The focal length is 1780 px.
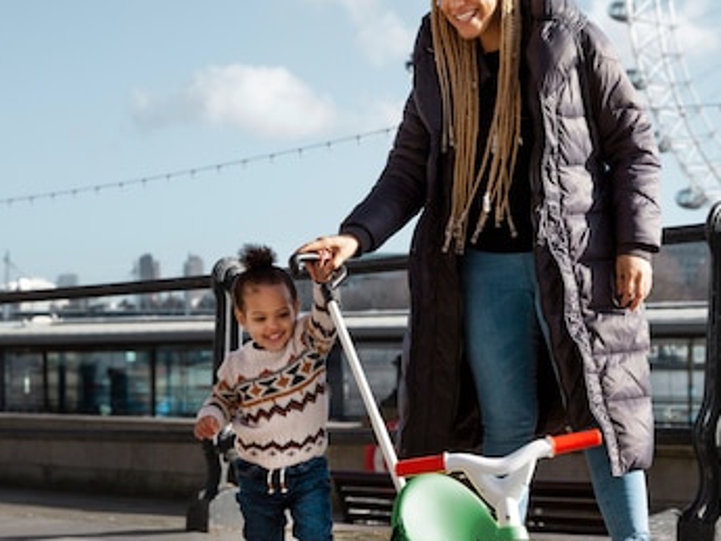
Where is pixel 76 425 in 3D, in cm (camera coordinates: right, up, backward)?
(-142, -77, -895)

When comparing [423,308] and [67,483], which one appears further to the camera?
[67,483]

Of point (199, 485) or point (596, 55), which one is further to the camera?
point (199, 485)

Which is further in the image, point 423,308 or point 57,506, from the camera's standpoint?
point 57,506

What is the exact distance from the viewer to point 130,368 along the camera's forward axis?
2576 centimetres

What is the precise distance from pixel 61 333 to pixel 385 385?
643 cm

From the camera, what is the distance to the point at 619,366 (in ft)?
11.1

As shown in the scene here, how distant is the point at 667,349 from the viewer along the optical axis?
21.2 meters

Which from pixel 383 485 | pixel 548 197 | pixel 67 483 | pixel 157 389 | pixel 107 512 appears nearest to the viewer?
pixel 548 197

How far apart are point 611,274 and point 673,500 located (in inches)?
116

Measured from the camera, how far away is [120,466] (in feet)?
28.1

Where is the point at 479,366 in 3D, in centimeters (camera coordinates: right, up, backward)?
(23, -19, -347)

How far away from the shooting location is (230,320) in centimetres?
650

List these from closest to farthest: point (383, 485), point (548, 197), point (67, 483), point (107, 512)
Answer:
1. point (548, 197)
2. point (383, 485)
3. point (107, 512)
4. point (67, 483)

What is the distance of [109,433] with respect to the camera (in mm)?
8425

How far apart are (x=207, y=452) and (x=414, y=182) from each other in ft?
9.29

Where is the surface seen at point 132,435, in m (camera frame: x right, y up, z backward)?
(-0.92, -0.67, -7.23)

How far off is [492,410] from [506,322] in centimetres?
17

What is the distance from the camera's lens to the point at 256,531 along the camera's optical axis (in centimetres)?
392

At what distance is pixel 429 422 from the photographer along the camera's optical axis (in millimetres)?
3489

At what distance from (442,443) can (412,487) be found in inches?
17.3

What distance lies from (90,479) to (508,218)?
5634 millimetres

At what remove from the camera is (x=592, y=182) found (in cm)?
346
